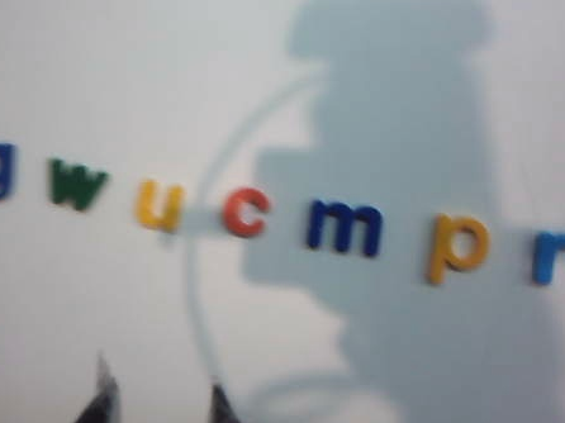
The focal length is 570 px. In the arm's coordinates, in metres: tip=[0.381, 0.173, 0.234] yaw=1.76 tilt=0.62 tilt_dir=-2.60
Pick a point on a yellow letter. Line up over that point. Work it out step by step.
Yellow letter: pixel (449, 226)
Spot straight below the gripper: (295, 259)
Gap right in the picture ≈ 0.070 m
Gap up in the picture ≈ 0.019 m
Picture right, in the arm's axes = (cos(yaw), sin(yaw)) = (cos(1.76), sin(1.76)) = (-0.188, 0.982)
Picture up, in the arm's axes = (-sin(yaw), cos(yaw)) = (-0.982, -0.188)
Move = gap right × picture right + gap up × picture up = 0.070 × (-0.188, 0.982) + 0.019 × (-0.982, -0.188) = (-0.032, 0.065) m
Goal = tip + move = (0.381, 0.173) + (-0.032, 0.065) = (0.349, 0.238) m
Length of the move = √((-0.032)² + 0.065²) = 0.072 m
Lined up before the move (within 0.02 m)? 0.072 ≥ 0.02, so no
